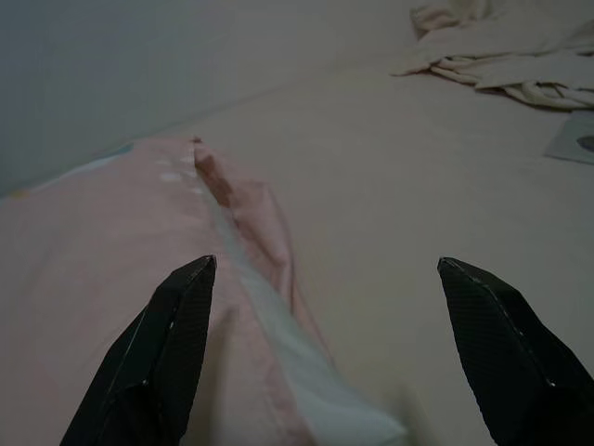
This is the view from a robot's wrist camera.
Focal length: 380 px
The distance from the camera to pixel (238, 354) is 15.0 cm.
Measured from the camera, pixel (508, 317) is 8.0 cm away.
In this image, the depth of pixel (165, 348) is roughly 7.5 cm.
